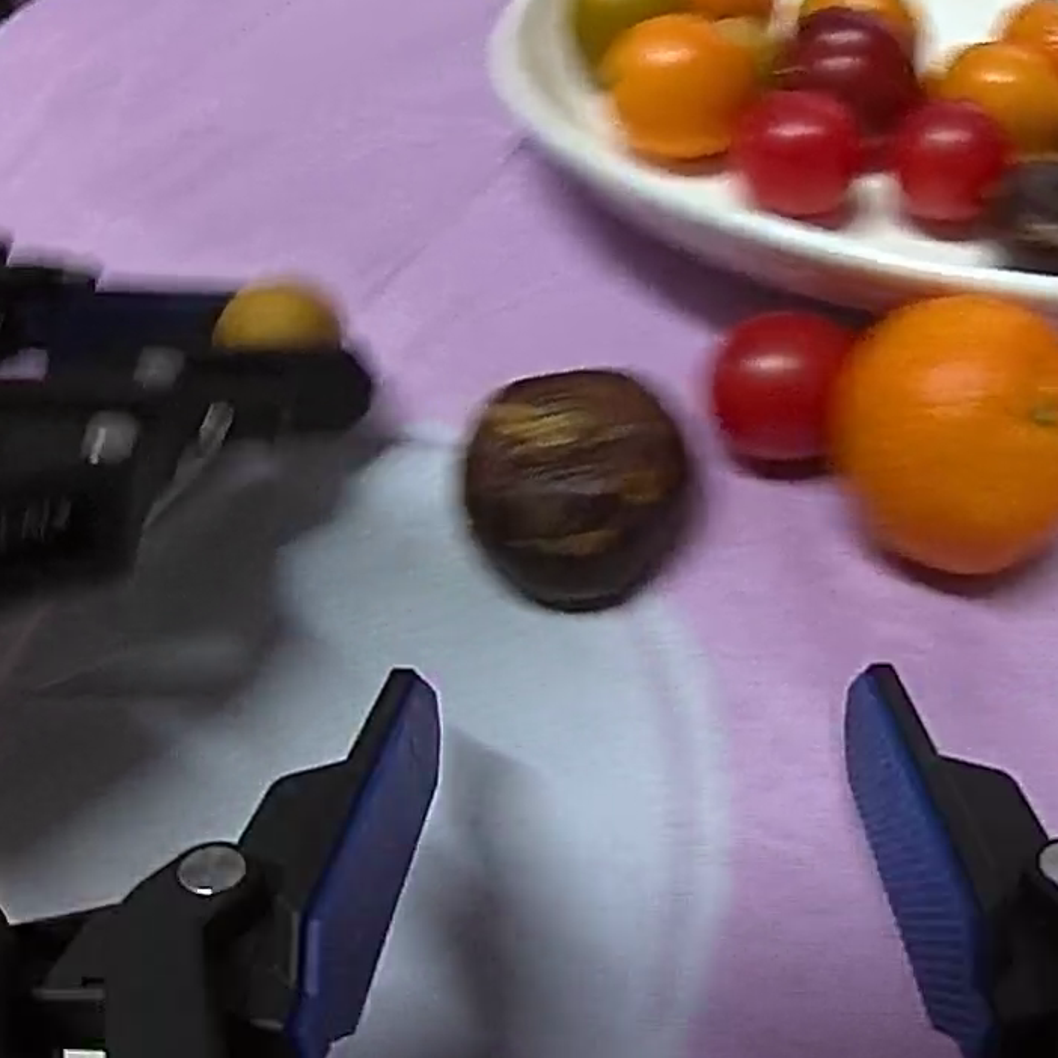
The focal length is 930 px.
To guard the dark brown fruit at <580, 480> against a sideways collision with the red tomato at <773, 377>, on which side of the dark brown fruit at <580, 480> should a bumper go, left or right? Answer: right
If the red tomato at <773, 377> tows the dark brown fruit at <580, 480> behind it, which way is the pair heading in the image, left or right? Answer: right
